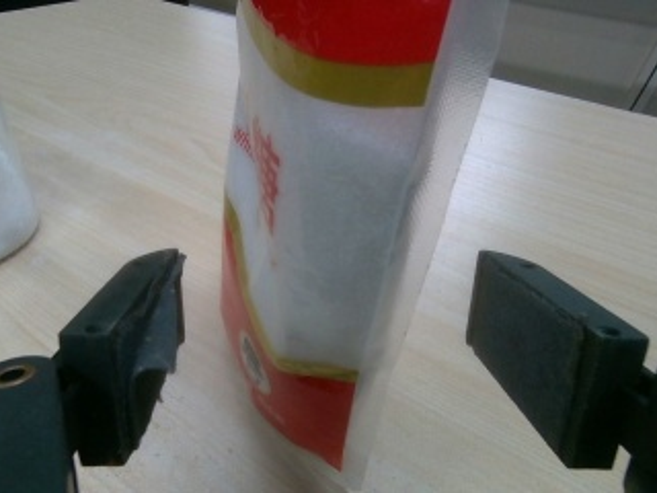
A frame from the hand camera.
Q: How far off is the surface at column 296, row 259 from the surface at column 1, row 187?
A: 18.6 centimeters
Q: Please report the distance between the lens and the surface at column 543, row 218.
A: 30.4 centimeters
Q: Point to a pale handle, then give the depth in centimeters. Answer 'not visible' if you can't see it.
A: not visible
